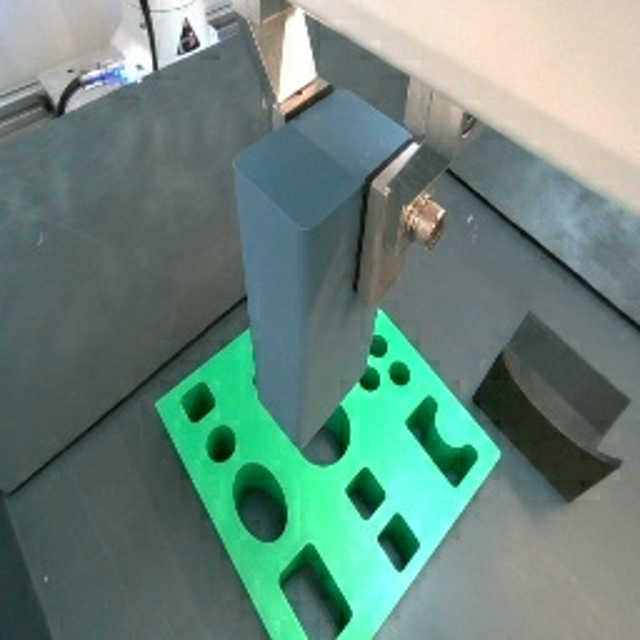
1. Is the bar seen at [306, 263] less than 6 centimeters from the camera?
no
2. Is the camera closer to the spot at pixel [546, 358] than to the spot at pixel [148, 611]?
no
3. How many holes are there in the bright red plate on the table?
The plate is green, not red.
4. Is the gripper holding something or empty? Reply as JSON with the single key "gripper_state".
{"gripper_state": "holding something"}
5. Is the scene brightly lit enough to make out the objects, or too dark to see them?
Bright enough to make out
